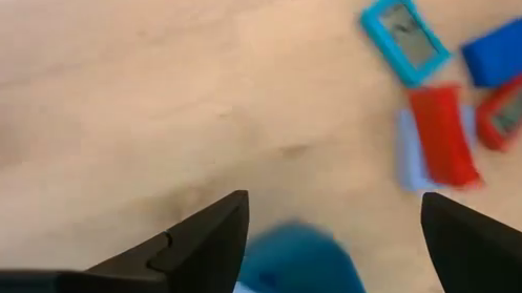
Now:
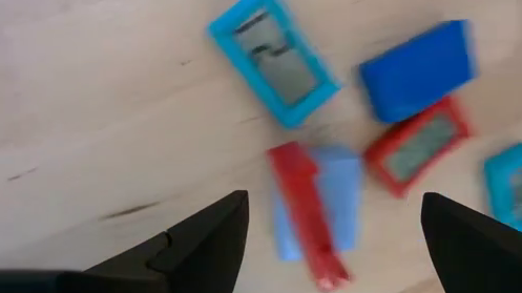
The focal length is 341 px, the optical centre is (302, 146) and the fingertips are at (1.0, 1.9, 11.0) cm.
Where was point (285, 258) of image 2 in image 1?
[413, 185]
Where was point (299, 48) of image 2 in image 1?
[423, 28]
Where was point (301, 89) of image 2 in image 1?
[423, 56]
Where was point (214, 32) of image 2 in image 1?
[364, 17]
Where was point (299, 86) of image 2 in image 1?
[422, 53]
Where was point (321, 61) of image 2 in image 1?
[438, 39]
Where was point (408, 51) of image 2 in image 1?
[501, 31]
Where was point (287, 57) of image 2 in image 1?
[414, 33]
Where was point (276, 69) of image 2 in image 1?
[407, 41]
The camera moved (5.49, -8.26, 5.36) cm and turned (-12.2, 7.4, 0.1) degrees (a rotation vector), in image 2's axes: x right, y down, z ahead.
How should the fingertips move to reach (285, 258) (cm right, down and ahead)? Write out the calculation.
Same point in image 1: (413, 185)
Lens distortion: small
Without the rotation = (413, 185) rotated by (12.2, -7.4, -0.1) degrees = (366, 112)
Parallax in y = 112 - 258 = -146 px
Pixels from centre = 112 - 146 = -34 px
Depth = (focal length × move down - pixels from centre × move ahead) / parallax = (341 × (-8.26) - (-34) × 5.36) / (-146) = (-2816.66 - (-182.24)) / (-146) = -2634.42 / (-146) = 18.0 cm
Right of the camera = (x - centre x) × depth / focal length = (285 - 302) × 18.0 / 341 = -0.9 cm
Down from the camera = (y - centre y) × depth / focal length = (258 - 146) × 18.0 / 341 = 5.9 cm
From the fingertips = (right, down, depth) - fingertips = (-0.9, 5.9, 18.0) - (1.0, 1.9, 11.0) = (-1.9, 4.0, 7.0) cm
Would closing now pinch that exact spot? no
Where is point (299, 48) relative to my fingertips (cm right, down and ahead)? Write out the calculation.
Same point in image 1: (423, 28)
Lens distortion: small
Without the rotation = (423, 28) rotated by (12.2, -7.4, -0.1) degrees = (385, -55)
Parallax in y = -55 - 48 = -103 px
Pixels from centre = -55 - 146 = -201 px
Depth = (focal length × move down - pixels from centre × move ahead) / parallax = (341 × (-8.26) - (-201) × 5.36) / (-103) = (-2816.66 - (-1077.36)) / (-103) = -1739.3 / (-103) = 16.9 cm
Right of the camera = (x - centre x) × depth / focal length = (299 - 302) × 16.9 / 341 = -0.1 cm
Down from the camera = (y - centre y) × depth / focal length = (48 - 146) × 16.9 / 341 = -4.9 cm
From the fingertips = (right, down, depth) - fingertips = (-0.1, -4.9, 16.9) - (1.0, 1.9, 11.0) = (-1.1, -6.8, 5.9) cm
Would closing now pinch that exact spot? no
